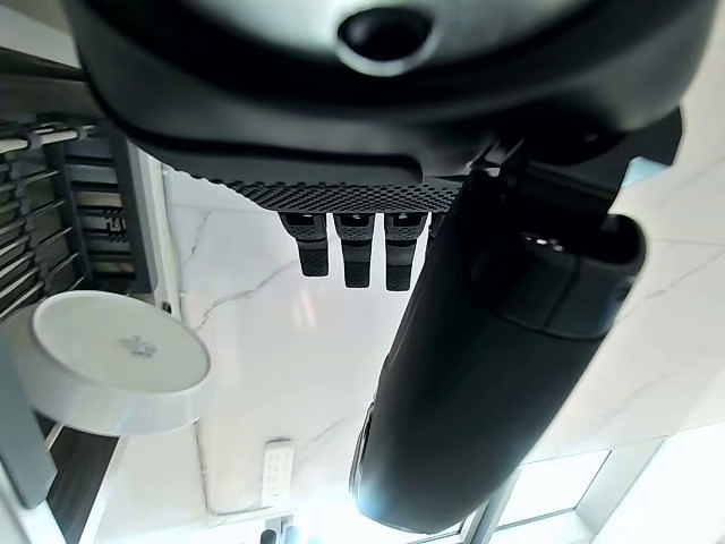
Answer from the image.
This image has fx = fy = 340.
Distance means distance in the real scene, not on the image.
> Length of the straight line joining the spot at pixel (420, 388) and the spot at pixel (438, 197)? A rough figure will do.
52 mm
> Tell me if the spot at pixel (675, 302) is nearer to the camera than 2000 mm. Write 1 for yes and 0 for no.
1
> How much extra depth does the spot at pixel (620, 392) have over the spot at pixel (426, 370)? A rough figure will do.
1027 mm
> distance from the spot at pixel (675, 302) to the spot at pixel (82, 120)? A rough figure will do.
1303 mm
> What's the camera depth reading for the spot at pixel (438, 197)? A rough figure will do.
95 mm
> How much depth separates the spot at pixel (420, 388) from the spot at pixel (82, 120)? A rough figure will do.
271 mm
